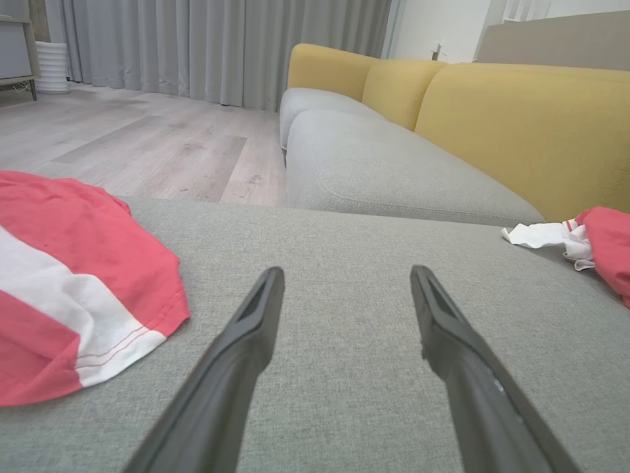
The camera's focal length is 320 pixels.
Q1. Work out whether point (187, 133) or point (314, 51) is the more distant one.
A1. point (314, 51)

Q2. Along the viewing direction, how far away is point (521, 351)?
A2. about 0.220 m

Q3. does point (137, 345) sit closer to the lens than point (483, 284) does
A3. yes

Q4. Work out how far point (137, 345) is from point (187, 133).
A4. about 2.199 m

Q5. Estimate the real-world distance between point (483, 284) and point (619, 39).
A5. about 1.187 m

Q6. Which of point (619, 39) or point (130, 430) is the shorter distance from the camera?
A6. point (130, 430)

